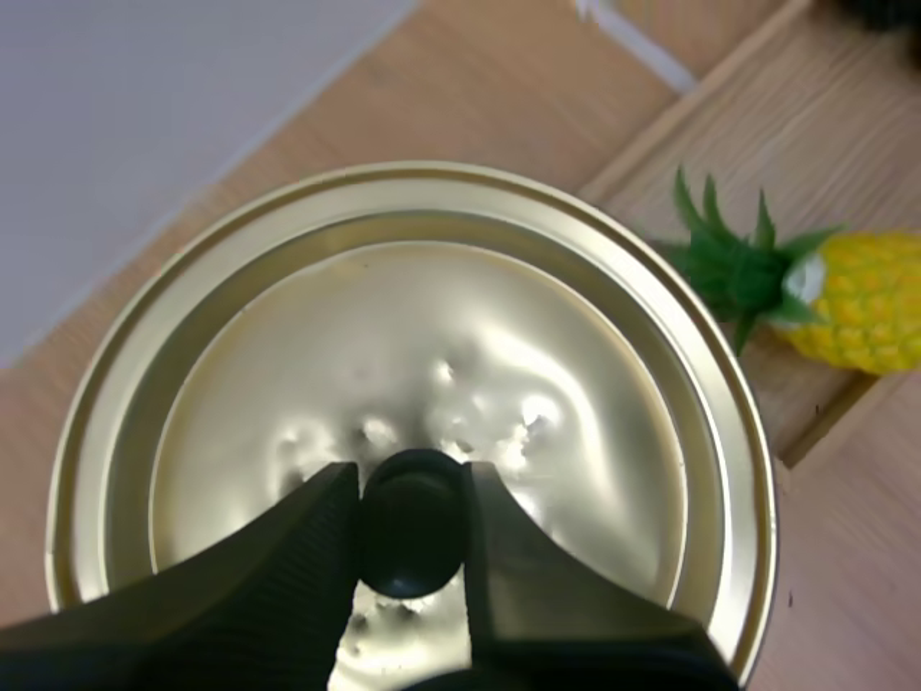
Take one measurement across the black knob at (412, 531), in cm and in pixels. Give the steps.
True size ≈ 3.1 cm
Edges: (412, 449), (412, 599)
Apparent size = 599 - 449 = 150 px
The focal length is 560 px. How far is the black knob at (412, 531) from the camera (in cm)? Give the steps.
Distance = focal length * true size / apparent size = 560 * 3.1 / 150 = 11.6 cm
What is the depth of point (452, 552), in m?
0.11
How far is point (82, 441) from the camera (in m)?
0.14
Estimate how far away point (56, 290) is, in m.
0.32
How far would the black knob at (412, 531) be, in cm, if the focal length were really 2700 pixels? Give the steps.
Distance = focal length * true size / apparent size = 2700 * 3.1 / 150 = 55.8 cm
